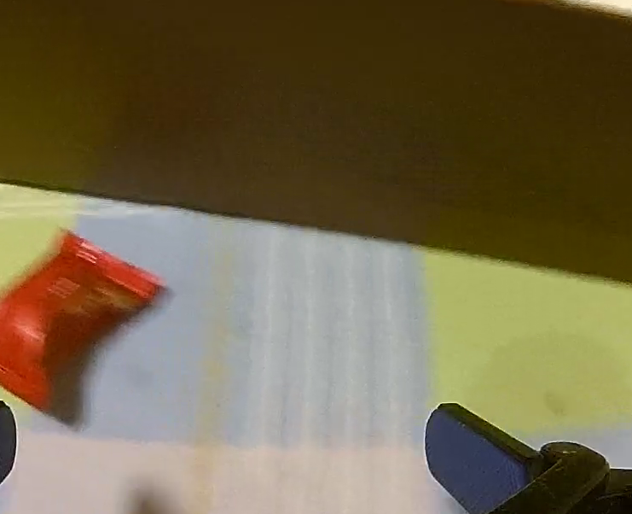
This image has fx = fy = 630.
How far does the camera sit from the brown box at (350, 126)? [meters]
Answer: 0.192 m
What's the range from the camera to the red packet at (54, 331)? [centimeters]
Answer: 20.2 cm
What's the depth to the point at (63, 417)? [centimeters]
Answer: 21.2 cm
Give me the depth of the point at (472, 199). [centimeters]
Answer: 20.7 cm
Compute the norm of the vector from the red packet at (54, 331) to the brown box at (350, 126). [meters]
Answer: 0.119 m
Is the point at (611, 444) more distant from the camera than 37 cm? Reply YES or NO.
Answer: NO
